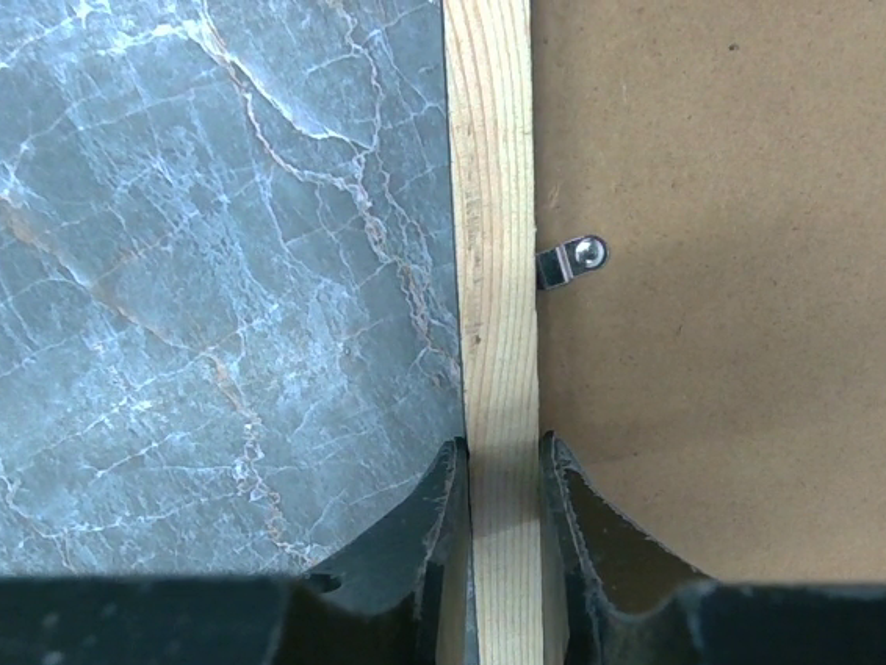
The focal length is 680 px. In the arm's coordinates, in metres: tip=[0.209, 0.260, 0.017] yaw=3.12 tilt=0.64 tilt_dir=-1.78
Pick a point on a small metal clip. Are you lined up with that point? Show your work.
Small metal clip: pixel (575, 257)
Spot straight below the gripper: (507, 453)
Offset right in the image ≈ 0.015 m
Offset up in the image ≈ 0.042 m
Image right, in the arm's axes = (cos(yaw), sin(yaw)) = (cos(3.12), sin(3.12)) = (-1.000, 0.022)
Image up, in the arm's axes = (-sin(yaw), cos(yaw)) = (-0.022, -1.000)
Move = offset right · image right + offset up · image up = 0.015 · (-1.000, 0.022) + 0.042 · (-0.022, -1.000) = (-0.016, -0.042) m
New position = tip + move = (0.209, 0.260) + (-0.016, -0.042) = (0.193, 0.218) m
Distance to move = √((-0.016)² + (-0.042)²) = 0.045 m
Lined up (within 0.02 m)? 0.045 ≥ 0.02, so no
